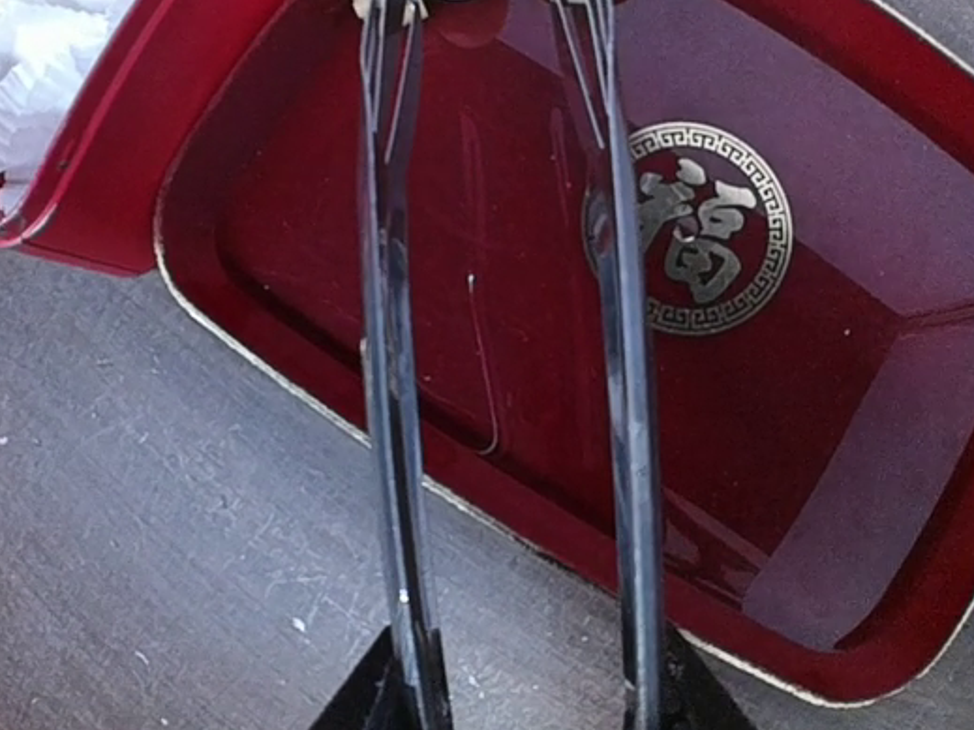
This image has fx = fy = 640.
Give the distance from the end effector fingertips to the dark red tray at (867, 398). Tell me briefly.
About 4.4 inches from the dark red tray at (867, 398).

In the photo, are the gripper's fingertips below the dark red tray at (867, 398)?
Yes.

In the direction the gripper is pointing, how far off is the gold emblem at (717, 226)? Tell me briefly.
Approx. 3.5 inches.

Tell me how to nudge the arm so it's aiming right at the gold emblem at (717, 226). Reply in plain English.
Needs 1.9 inches to the right and 1.7 inches up to point at the gold emblem at (717, 226).

